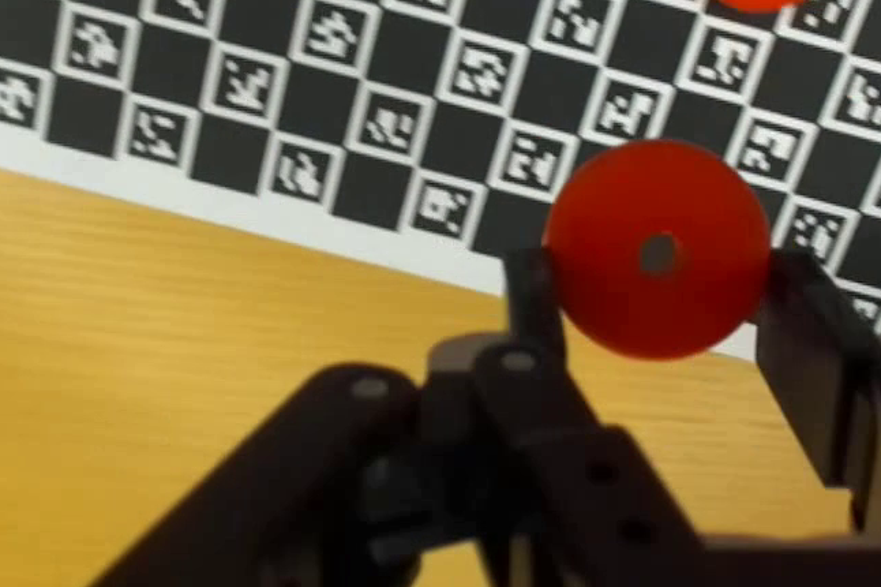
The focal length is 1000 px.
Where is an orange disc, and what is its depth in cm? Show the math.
Position in the image: (655, 242)
Endpoints: (632, 143), (688, 354)
Size in pixels = √((688 - 632)² + (354 - 143)²) = 218 px
Actual size ≈ 3.5 cm
Distance = focal length · actual size / size in pixels = 1000 · 3.5 / 218 = 16.1 cm
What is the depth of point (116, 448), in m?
0.335
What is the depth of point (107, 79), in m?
0.267
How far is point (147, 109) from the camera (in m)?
0.269
